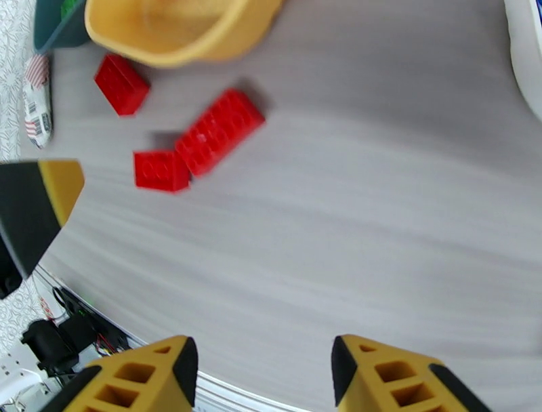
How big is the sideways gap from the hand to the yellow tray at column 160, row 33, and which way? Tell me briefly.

9.5 centimeters left or so.

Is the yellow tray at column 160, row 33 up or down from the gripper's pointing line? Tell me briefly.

The gripper should go up.

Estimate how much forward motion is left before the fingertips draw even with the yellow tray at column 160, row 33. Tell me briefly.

Estimated 18.7 centimeters.

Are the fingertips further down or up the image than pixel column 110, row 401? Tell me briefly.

In the image, the fingertips appear further up.

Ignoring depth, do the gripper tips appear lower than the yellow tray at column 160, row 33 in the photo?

Yes.

